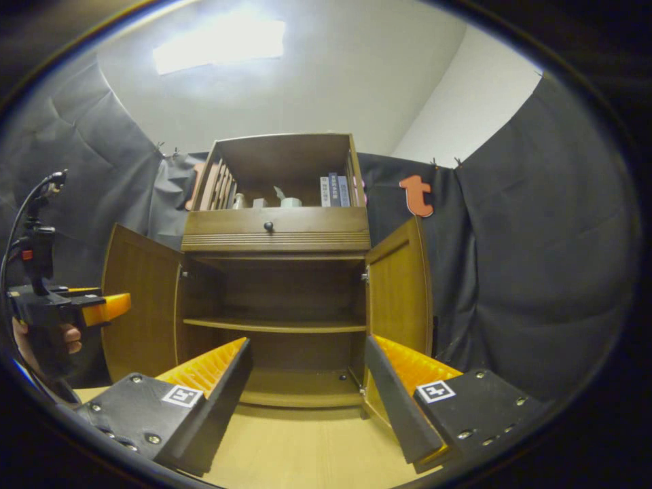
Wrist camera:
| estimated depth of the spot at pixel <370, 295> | 545 millimeters |
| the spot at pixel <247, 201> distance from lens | 1057 millimeters |
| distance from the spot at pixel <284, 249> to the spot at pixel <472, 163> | 1313 millimeters |
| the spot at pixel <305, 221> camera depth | 596 millimeters |
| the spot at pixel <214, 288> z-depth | 751 millimeters |
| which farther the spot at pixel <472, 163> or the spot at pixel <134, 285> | The spot at pixel <472, 163> |
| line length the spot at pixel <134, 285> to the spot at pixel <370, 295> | 600 millimeters |
